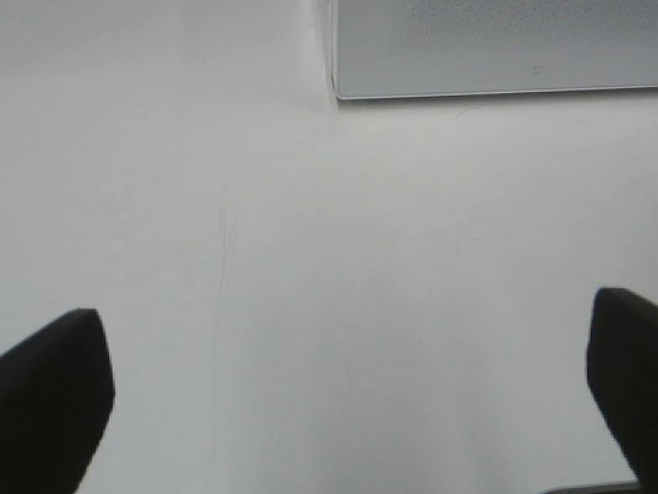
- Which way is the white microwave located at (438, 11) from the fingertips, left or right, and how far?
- right by 0.072m
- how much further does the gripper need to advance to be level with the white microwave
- ~0.392m
